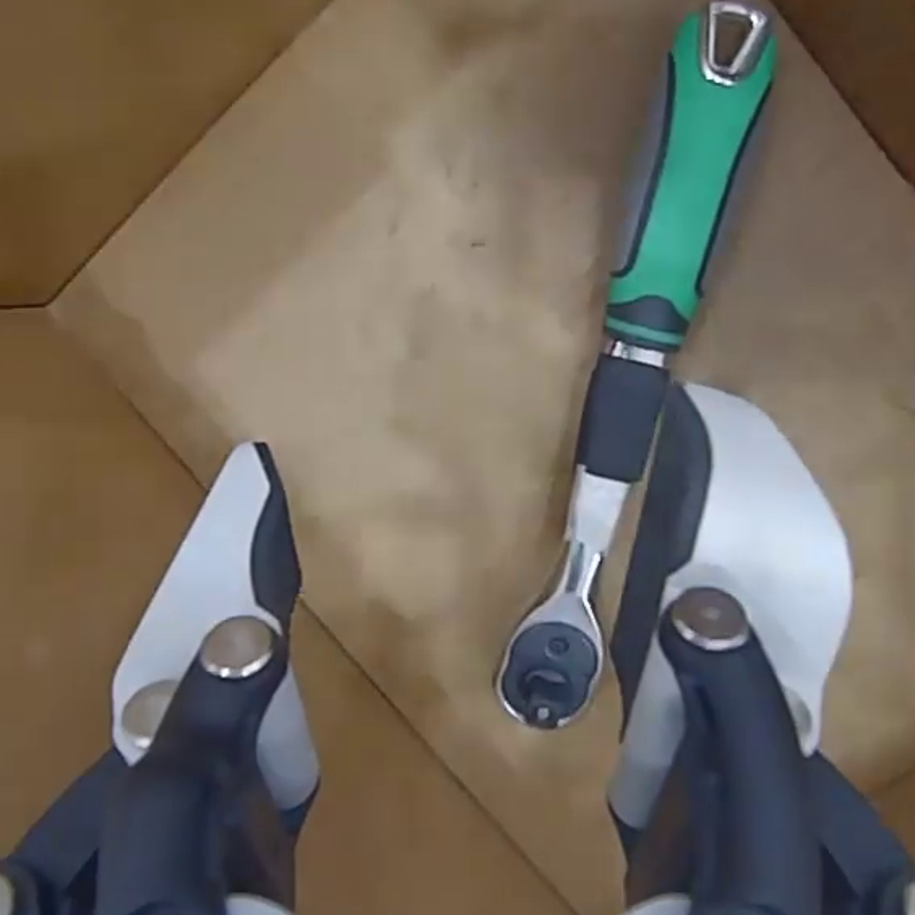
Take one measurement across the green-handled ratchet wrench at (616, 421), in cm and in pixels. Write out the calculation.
Physical span ≈ 20.5 cm
Edges: (529, 725), (738, 3)
Span in the image = √((738 − 529)² + (725 − 3)²) = 752 px
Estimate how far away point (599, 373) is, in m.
0.22
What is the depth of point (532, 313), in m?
0.23
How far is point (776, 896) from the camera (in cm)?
6.5
